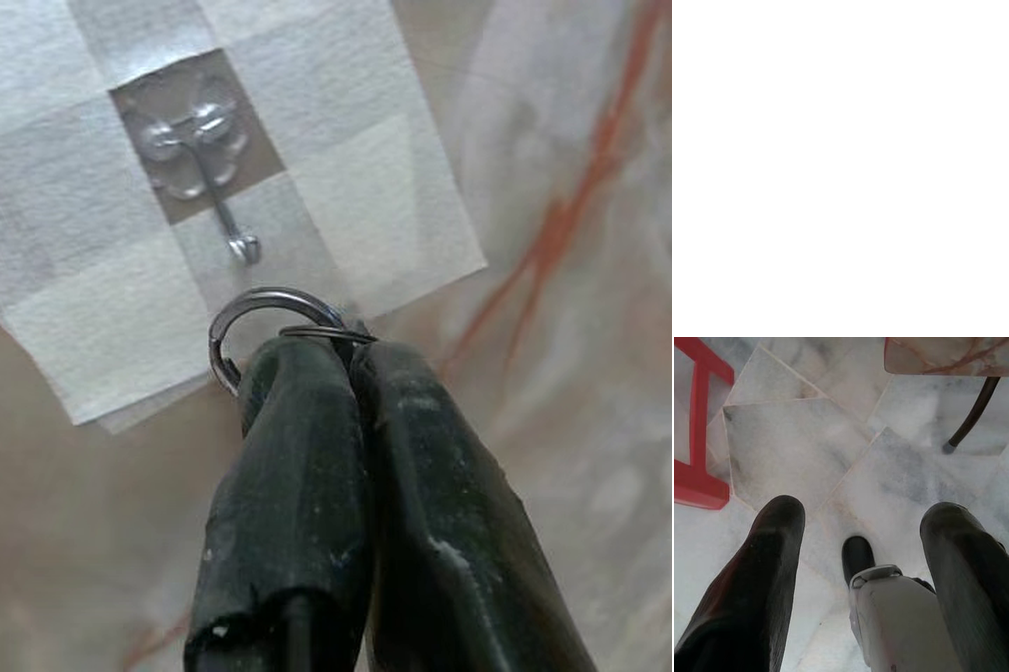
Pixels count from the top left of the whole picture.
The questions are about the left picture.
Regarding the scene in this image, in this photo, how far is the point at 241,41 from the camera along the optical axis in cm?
9.8

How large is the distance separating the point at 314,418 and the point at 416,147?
7.5 cm

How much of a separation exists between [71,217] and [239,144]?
3.3 cm

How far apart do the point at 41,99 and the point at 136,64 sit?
0.017 meters

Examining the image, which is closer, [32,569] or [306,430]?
[306,430]

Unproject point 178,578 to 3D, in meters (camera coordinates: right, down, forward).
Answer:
(-0.038, 0.058, 0.131)

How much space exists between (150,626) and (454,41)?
0.148m

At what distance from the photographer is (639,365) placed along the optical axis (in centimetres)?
18.1

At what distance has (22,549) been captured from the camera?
11.1 cm

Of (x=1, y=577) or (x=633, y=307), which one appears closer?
(x=1, y=577)

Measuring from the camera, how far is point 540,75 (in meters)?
0.127

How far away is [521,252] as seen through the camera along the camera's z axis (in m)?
0.142

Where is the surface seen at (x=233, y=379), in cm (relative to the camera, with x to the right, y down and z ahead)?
(-2.2, 0.9, 11.7)

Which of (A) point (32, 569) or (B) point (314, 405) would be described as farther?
(A) point (32, 569)

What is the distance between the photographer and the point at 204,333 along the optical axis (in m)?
0.112

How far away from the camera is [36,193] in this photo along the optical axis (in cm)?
9.2

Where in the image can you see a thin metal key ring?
[256, 312]

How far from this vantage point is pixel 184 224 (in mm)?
103
